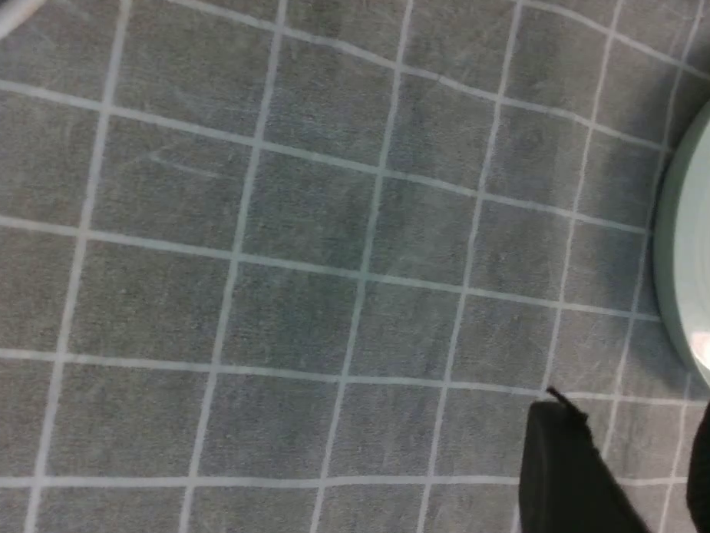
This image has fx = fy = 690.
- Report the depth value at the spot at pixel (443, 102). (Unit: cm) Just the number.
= 27.8
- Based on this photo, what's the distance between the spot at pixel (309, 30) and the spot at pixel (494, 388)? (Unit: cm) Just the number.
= 16.7
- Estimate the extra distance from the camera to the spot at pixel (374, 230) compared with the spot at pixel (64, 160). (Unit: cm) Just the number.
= 5.3
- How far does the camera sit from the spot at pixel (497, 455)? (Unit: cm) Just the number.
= 30.6
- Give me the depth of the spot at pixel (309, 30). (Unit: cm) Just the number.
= 24.8
